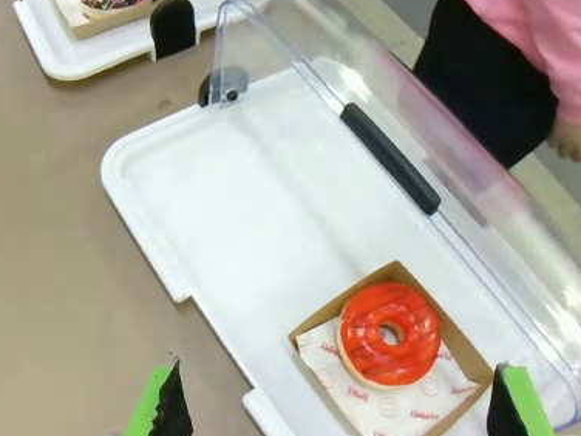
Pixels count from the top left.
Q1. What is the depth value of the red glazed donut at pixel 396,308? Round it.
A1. 48 cm

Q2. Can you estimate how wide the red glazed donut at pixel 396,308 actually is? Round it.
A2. 9 cm

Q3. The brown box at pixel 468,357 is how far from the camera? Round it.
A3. 48 cm

